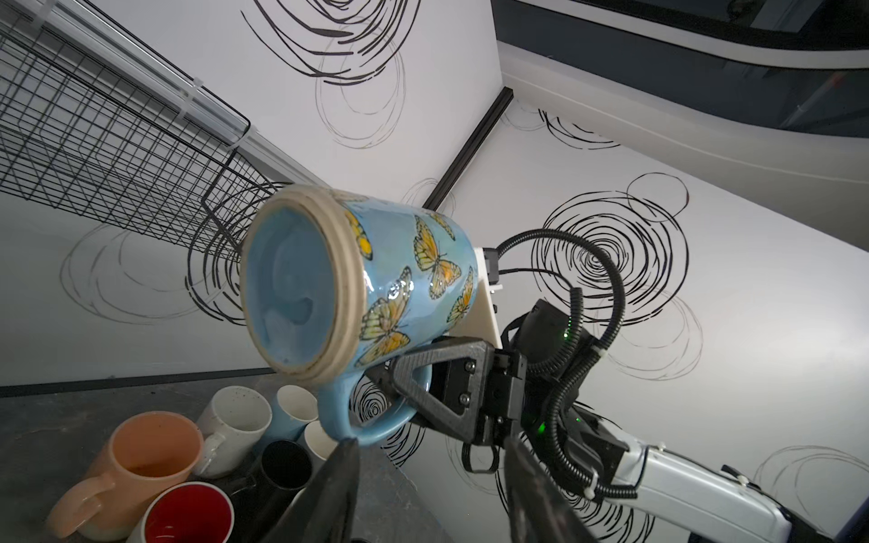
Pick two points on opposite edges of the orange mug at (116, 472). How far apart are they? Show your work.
True size ≈ 6.9 cm
Opposite edges: (96, 457), (151, 500)
Size in pixels = sqrt((151 - 96)^2 + (500 - 457)^2) = 70 px
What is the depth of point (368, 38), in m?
0.507
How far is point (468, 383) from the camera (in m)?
0.215
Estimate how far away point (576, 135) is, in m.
0.805
